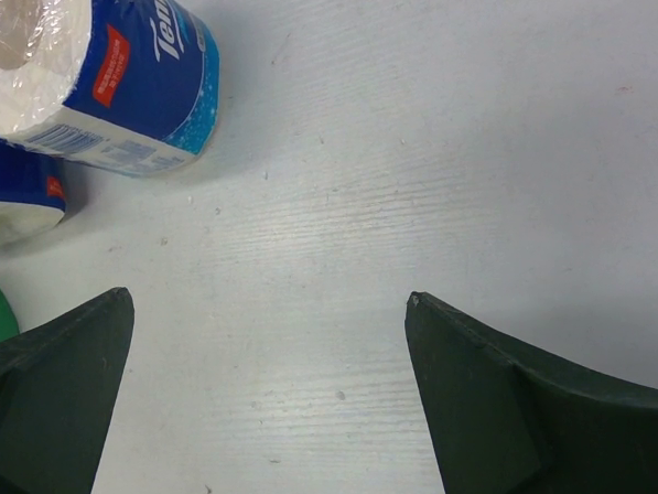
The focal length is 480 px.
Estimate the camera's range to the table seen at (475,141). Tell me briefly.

In camera coordinates, the table seen at (475,141) has a depth of 0.250 meters.

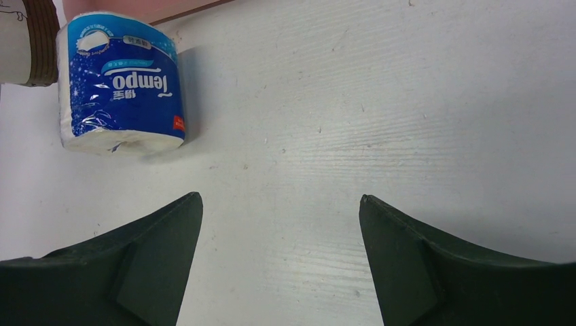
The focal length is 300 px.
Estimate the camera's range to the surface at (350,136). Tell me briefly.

In camera coordinates, the surface at (350,136) has a depth of 0.235 meters.

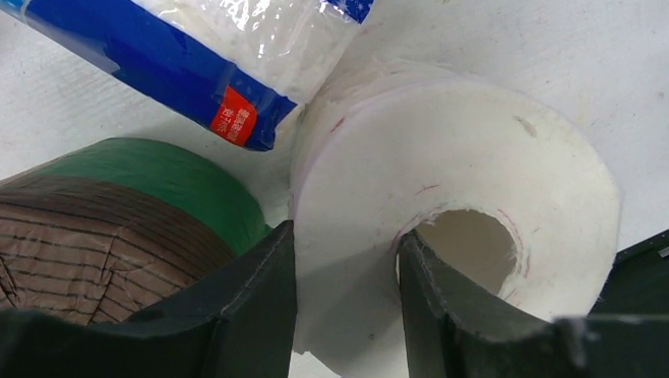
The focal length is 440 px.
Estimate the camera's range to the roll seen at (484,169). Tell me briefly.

In camera coordinates, the roll seen at (484,169) has a depth of 0.127 meters.

